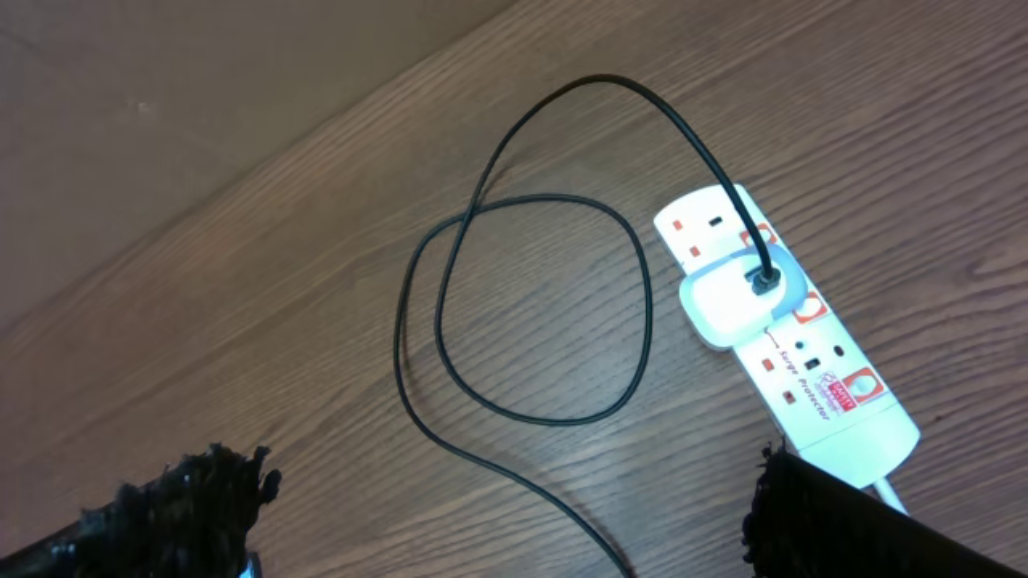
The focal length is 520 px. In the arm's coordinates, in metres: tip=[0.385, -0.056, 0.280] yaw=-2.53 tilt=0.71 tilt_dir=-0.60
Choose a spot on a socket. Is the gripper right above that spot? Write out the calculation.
Socket: pixel (787, 328)
Going straight down, the gripper lands at: (629, 428)
Offset right in the picture ≈ 0.102 m
Offset up in the picture ≈ 0.063 m
Picture right, in the arm's axes = (cos(yaw), sin(yaw)) = (cos(-2.53), sin(-2.53)) = (-0.819, -0.574)
Picture up, in the arm's axes = (-sin(yaw), cos(yaw)) = (0.574, -0.819)
Move = offset right × picture right + offset up × picture up = 0.102 × (-0.819, -0.574) + 0.063 × (0.574, -0.819) = (-0.047, -0.110) m
Target = tip + move = (0.385, -0.056) + (-0.047, -0.110) = (0.338, -0.166) m
Length of the move = √((-0.047)² + (-0.110)²) = 0.120 m
Lined up (within 0.02 m)? 0.120 ≥ 0.02, so no
